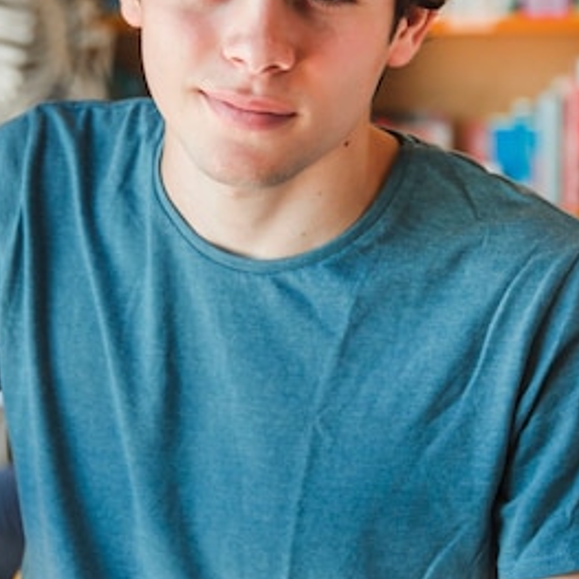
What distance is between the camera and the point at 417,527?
1288mm

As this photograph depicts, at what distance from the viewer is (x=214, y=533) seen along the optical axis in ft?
4.30

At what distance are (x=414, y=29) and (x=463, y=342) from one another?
0.84ft

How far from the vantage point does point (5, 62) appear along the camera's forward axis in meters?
4.15

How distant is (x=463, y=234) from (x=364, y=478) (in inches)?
6.8

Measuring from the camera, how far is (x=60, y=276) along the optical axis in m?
1.41

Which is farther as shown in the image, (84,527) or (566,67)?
(566,67)

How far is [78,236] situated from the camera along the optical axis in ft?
4.62

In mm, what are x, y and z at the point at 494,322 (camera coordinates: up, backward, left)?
(-21, -1291, -129)

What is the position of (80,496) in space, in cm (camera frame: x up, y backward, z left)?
(-14, -136, 14)

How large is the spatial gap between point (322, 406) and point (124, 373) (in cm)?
14

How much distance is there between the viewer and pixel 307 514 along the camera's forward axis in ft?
4.26

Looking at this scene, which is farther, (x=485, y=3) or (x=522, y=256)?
(x=485, y=3)

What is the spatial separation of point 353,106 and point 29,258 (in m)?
0.26

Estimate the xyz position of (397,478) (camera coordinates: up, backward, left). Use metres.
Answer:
(-0.12, -1.29, -0.07)

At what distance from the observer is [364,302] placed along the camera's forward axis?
1.33 metres

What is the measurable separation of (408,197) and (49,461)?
0.30 m

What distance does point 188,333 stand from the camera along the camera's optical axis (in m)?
1.36

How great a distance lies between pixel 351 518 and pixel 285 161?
0.76ft

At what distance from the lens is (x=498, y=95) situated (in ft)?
15.7

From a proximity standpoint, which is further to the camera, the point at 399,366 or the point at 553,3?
the point at 553,3
